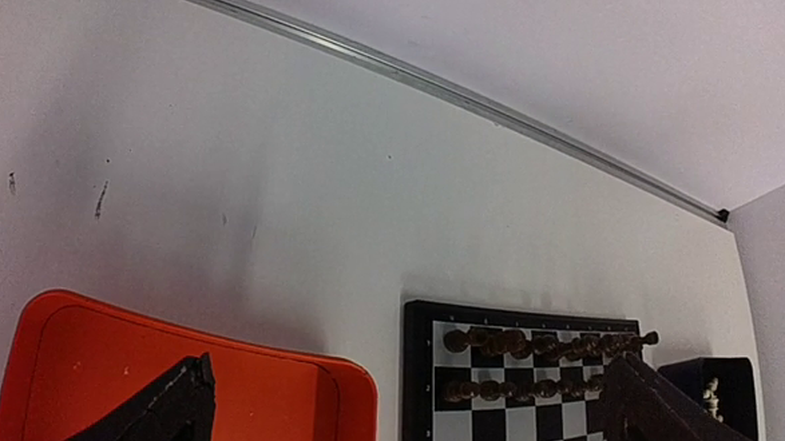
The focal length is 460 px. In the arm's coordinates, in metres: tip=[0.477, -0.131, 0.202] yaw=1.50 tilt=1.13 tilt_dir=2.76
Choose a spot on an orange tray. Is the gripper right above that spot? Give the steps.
Orange tray: at (294, 422)
Where the gripper would land: (233, 400)
Offset right in the picture: about 0.039 m
Offset up in the picture: about -0.010 m
Picture right, in the arm's axes = (cos(yaw), sin(yaw)) = (cos(1.50), sin(1.50)) = (0.071, 0.997)
Picture up, in the arm's axes = (-sin(yaw), cos(yaw)) = (-0.997, 0.071)
Move = offset right * picture right + offset up * picture up = 0.039 * (0.071, 0.997) + (-0.010) * (-0.997, 0.071) = (0.013, 0.038) m
Target = tip + move = (0.477, -0.131) + (0.013, 0.038) = (0.490, -0.093) m
Distance to move = sqrt(0.013^2 + 0.038^2) = 0.040 m
Lined up (within 0.02 m)? 0.040 >= 0.02, so no
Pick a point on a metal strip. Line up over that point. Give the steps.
Metal strip: at (268, 19)
Where the gripper would land: (233, 400)
Offset right in the picture: about -0.029 m, ignoring height (the point only appears right of the landing spot because of the viewpoint)
Offset up in the picture: about 0.312 m
Picture right, in the arm's axes = (cos(yaw), sin(yaw)) = (cos(1.50), sin(1.50)) = (0.071, 0.997)
Picture up, in the arm's axes = (-sin(yaw), cos(yaw)) = (-0.997, 0.071)
Move = offset right * picture right + offset up * picture up = -0.029 * (0.071, 0.997) + 0.312 * (-0.997, 0.071) = (-0.313, -0.007) m
Target = tip + move = (0.477, -0.131) + (-0.313, -0.007) = (0.164, -0.138) m
Distance to move = sqrt((-0.313)^2 + (-0.007)^2) = 0.313 m
Lined up already (within 0.02 m)? 0.313 >= 0.02, so no
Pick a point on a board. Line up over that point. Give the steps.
Board: at (476, 440)
Where the gripper would land: (233, 400)
Offset right in the picture: about 0.165 m
Offset up in the picture: about -0.020 m
Picture right, in the arm's axes = (cos(yaw), sin(yaw)) = (cos(1.50), sin(1.50)) = (0.071, 0.997)
Picture up, in the arm's axes = (-sin(yaw), cos(yaw)) = (-0.997, 0.071)
Move = offset right * picture right + offset up * picture up = 0.165 * (0.071, 0.997) + (-0.020) * (-0.997, 0.071) = (0.032, 0.163) m
Target = tip + move = (0.477, -0.131) + (0.032, 0.163) = (0.509, 0.032) m
Distance to move = sqrt(0.032^2 + 0.163^2) = 0.166 m
Lined up already (within 0.02 m)? 0.166 >= 0.02, so no
